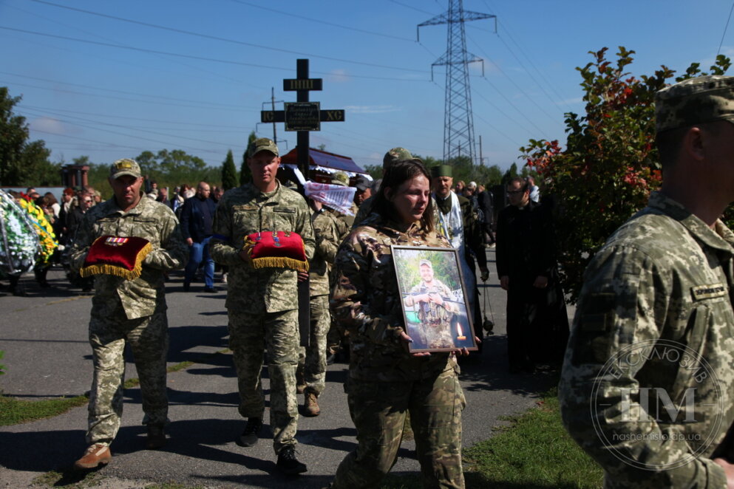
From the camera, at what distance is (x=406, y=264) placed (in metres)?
3.09

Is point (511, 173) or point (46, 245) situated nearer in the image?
point (46, 245)

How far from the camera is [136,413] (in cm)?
585

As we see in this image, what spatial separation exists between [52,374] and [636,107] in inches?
271

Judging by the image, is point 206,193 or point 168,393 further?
point 206,193

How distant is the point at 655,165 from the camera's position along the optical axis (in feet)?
19.8

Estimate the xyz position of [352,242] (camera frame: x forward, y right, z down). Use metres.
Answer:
(3.22, -0.08, -0.01)

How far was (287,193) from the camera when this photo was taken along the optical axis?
201 inches

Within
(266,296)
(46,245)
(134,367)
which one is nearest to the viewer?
(266,296)

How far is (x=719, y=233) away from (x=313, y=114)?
11750 mm

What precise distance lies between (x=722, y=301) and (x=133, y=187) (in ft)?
14.1

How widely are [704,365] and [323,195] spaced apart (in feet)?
16.6

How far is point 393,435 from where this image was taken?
3.13 meters

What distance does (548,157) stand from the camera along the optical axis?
265 inches

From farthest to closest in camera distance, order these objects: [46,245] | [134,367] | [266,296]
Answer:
[46,245]
[134,367]
[266,296]

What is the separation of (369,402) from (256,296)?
1932 mm

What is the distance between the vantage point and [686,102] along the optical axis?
1672mm

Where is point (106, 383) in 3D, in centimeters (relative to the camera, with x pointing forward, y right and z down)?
(461, -191, 101)

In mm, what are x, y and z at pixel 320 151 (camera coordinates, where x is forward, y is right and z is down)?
(16234, -1198, -2405)

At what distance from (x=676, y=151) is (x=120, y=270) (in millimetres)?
3971

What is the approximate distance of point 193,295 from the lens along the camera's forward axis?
13.0 meters

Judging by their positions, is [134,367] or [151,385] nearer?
[151,385]

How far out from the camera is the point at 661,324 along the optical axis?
1573 mm
